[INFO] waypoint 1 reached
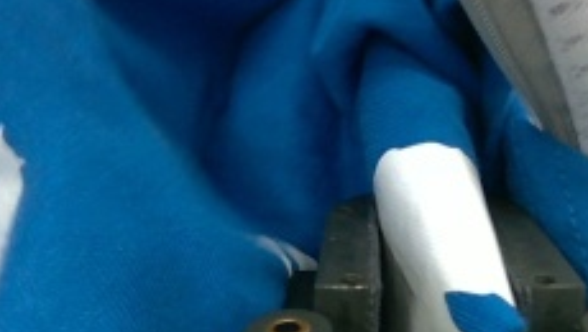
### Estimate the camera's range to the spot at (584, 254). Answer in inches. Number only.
3.0

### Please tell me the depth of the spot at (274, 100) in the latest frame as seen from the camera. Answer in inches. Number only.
4.8

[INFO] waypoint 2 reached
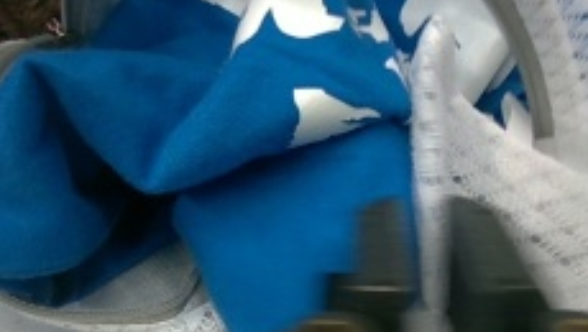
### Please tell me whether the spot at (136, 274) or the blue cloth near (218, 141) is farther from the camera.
spot at (136, 274)

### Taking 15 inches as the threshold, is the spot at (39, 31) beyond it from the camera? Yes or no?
No.

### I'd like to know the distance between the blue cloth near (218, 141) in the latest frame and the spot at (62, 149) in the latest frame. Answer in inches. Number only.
1.1

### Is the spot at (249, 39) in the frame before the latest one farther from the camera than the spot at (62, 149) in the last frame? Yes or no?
Yes.

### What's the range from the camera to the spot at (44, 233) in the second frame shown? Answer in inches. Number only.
4.1

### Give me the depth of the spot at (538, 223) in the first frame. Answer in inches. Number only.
3.2

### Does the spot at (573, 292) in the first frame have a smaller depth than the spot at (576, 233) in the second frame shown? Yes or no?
Yes.

